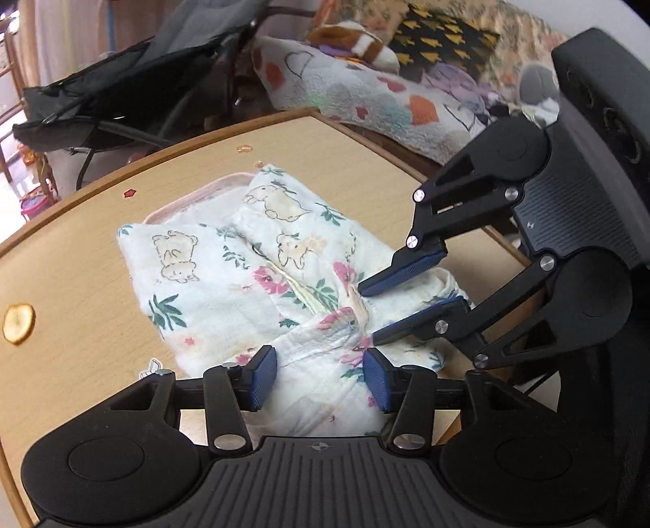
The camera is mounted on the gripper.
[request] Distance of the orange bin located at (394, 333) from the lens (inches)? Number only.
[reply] Orange bin not found
